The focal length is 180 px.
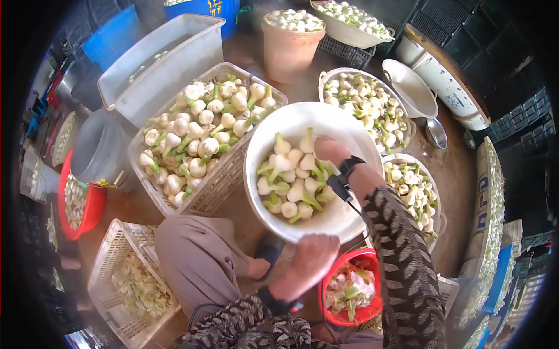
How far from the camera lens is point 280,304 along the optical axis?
28.1 centimetres

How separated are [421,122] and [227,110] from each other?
1281 millimetres

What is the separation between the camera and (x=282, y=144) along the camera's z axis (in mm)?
532

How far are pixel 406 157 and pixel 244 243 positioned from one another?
0.828m

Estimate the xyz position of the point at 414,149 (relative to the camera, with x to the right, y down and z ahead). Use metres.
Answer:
(0.831, -0.210, 0.953)

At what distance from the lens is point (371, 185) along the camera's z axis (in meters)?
0.313

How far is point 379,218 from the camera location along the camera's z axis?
0.829 feet

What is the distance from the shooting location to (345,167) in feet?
1.146

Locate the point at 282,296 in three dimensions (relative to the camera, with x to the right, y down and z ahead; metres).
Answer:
(-0.012, 0.215, 0.281)

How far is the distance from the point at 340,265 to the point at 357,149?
13.59 inches

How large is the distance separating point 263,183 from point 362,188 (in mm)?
341

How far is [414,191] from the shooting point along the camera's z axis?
0.641m

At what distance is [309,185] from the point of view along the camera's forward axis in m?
0.611

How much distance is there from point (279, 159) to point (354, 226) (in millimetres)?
274

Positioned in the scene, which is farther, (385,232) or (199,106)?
(199,106)

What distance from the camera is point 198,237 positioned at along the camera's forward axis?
11.62 inches

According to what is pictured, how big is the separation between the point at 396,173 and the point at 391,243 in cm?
55.7

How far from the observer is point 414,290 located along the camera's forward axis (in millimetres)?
141

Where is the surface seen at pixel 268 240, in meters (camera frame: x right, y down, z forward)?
(-0.077, 0.229, 0.654)
